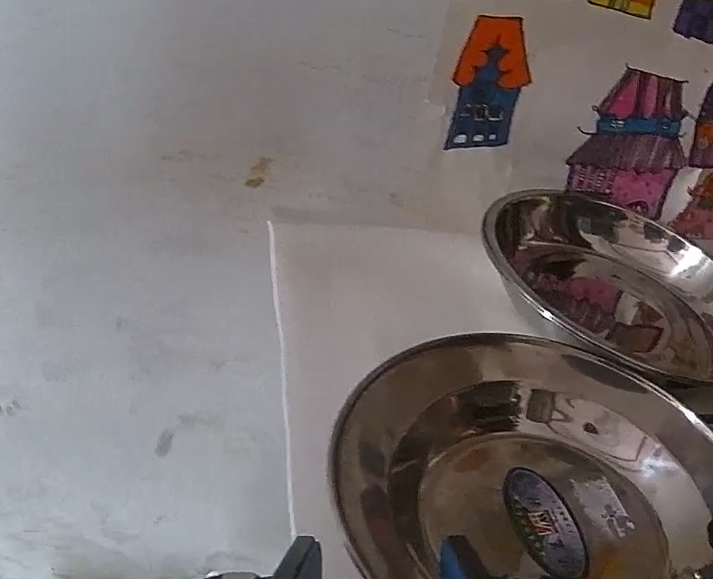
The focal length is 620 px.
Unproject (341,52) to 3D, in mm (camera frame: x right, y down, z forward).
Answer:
(-9, -123, 306)

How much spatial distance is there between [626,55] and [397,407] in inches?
9.83

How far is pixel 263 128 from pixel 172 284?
112 millimetres

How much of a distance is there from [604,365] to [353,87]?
0.620ft

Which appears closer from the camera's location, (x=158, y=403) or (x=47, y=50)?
(x=47, y=50)

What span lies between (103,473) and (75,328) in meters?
0.14

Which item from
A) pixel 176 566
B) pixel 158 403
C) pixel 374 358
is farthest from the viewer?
pixel 176 566

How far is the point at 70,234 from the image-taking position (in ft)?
1.12

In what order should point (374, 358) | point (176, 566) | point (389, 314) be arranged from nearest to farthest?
1. point (374, 358)
2. point (389, 314)
3. point (176, 566)

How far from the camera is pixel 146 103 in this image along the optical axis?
0.31m

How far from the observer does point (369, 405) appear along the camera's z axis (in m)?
0.20

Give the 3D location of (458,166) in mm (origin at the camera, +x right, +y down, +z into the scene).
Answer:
(57, -71, 349)

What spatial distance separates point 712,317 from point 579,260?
0.274 feet

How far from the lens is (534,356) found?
233mm

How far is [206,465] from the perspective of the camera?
1.508 ft

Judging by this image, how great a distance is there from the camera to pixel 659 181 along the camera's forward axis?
1.193 ft

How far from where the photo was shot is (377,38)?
11.96 inches

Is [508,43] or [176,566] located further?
[176,566]

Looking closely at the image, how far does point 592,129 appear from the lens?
34.2cm

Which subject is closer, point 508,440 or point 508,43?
point 508,440

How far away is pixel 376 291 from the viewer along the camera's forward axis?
305mm

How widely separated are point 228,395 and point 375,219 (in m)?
0.16

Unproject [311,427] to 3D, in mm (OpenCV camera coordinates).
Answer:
(-17, 51, 228)
